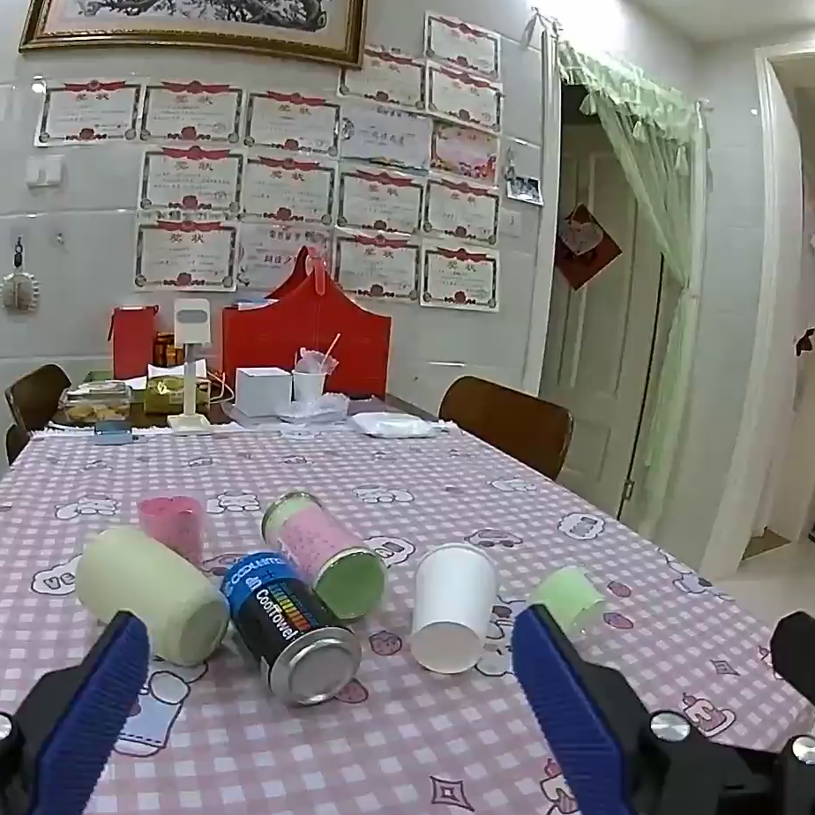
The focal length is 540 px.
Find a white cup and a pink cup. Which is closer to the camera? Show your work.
White cup: pixel (457, 583), depth ≈ 39.8 cm
Pink cup: pixel (173, 519), depth ≈ 46.1 cm
Depths: 39.8 < 46.1
Answer: white cup
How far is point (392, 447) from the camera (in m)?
0.948
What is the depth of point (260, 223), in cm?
136.1
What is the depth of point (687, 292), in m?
1.882
